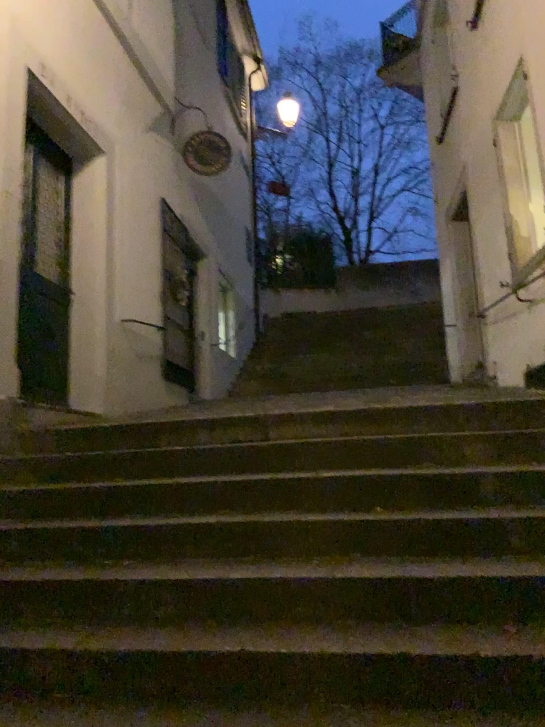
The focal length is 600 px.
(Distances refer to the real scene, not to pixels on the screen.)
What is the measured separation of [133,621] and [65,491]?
1073mm

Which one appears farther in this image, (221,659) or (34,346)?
(34,346)

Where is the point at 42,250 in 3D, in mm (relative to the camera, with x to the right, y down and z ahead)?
(-1846, -853, 4883)

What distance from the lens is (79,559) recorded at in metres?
2.52

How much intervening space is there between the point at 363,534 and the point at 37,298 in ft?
11.3

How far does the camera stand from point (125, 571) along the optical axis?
2396 millimetres

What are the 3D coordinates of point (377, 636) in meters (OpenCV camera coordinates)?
(0.34, 0.89, 1.93)

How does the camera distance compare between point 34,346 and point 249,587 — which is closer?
point 249,587

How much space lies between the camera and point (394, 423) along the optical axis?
332 cm

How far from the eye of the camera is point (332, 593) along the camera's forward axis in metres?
2.19

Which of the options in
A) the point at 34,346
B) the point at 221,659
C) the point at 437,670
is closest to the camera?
the point at 437,670

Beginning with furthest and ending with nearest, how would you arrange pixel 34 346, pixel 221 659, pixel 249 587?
pixel 34 346
pixel 249 587
pixel 221 659

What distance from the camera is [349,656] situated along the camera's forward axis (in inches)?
73.7

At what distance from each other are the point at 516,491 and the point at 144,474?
1.78 metres

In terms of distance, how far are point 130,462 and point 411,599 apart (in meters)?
1.69

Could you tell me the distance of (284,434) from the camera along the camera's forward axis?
3.34 metres

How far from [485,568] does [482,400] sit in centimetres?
135

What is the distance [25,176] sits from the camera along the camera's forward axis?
4.58 m

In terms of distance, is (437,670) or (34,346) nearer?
(437,670)

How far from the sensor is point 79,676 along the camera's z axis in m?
2.00

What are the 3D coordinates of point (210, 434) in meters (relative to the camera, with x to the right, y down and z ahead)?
(-0.35, 0.44, 3.41)

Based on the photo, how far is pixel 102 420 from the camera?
3732 millimetres

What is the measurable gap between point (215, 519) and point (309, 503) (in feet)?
1.41
